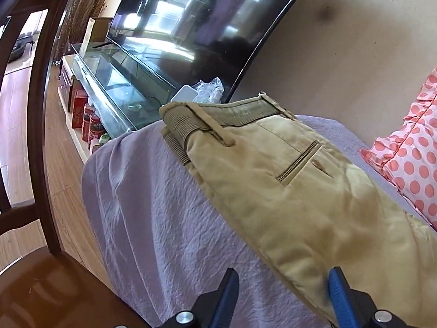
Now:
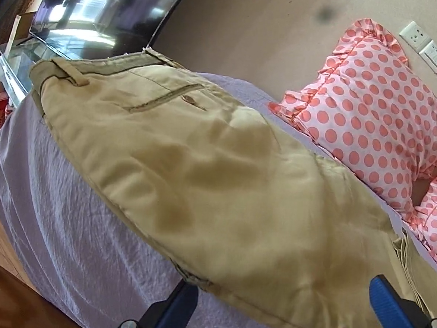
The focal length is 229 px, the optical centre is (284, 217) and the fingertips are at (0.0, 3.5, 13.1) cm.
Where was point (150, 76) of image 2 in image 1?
[279, 134]
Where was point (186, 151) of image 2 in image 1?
[333, 230]
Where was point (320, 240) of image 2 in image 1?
[416, 304]
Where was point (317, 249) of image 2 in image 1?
[414, 311]
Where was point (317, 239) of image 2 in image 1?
[414, 303]
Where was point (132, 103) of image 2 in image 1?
[276, 169]
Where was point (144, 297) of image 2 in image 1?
out of view
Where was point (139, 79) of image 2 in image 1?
[270, 136]
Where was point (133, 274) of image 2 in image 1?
[262, 313]
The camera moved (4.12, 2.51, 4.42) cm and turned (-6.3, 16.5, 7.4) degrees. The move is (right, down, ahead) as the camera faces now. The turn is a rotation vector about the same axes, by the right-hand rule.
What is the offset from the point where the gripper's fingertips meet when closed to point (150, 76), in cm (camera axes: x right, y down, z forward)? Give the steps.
In image 1: (279, 134)
Lens distortion: too large to triangulate
Depth: about 14.5 cm
Right of the camera: about -11.7 cm
Down from the camera: about -12.2 cm
Offset = (right, down, depth) - fingertips = (-11.7, -12.2, 14.5) - (0.0, 3.5, 13.1) = (-11.7, -15.7, 1.4) cm
Between the fingers? no
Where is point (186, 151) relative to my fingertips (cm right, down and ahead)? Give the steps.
In image 1: (333, 230)
Lens distortion: too large to triangulate
Depth: about 11.2 cm
Right of the camera: about -5.3 cm
Down from the camera: about -3.6 cm
Offset = (right, down, depth) - fingertips = (-5.3, -3.6, 11.2) - (0.0, 3.5, 13.1) = (-5.3, -7.1, -1.9) cm
Between the fingers? no
